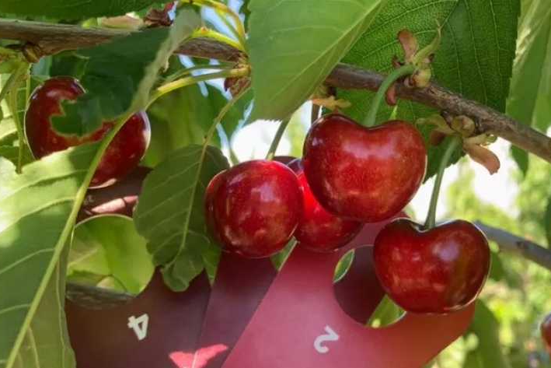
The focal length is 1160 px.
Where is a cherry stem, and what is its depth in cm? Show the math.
Position in the image: (194, 81)
Opposite edges: (150, 96), (248, 69)
Size in pixels = sqrt((248 - 150)^2 + (96 - 69)^2) = 102 px
Physical size: about 2.2 cm
Distance from the camera = focal length * physical size / size in pixels = 1160 * 2.2 / 102 = 25.0 cm
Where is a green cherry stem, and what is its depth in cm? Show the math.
Position in the image: (15, 112)
Opposite edges: (16, 70), (19, 173)
Size in pixels = sqrt((19 - 16)^2 + (173 - 70)^2) = 103 px
Physical size: about 2.3 cm
Distance from the camera = focal length * physical size / size in pixels = 1160 * 2.3 / 103 = 25.9 cm
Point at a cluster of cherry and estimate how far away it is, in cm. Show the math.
Position in the image: (311, 198)
Opposite edges: (28, 110), (488, 254)
Size in pixels = sqrt((488 - 28)^2 + (254 - 110)^2) = 482 px
Physical size: about 10.4 cm
Distance from the camera = focal length * physical size / size in pixels = 1160 * 10.4 / 482 = 25.0 cm
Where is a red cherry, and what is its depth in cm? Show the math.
Position in the image: (56, 141)
Opposite edges: (29, 106), (140, 159)
Size in pixels = sqrt((140 - 29)^2 + (159 - 106)^2) = 123 px
Physical size: about 2.7 cm
Distance from the camera = focal length * physical size / size in pixels = 1160 * 2.7 / 123 = 25.5 cm
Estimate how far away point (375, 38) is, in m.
0.278
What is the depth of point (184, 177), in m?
0.274
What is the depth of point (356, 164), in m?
0.240
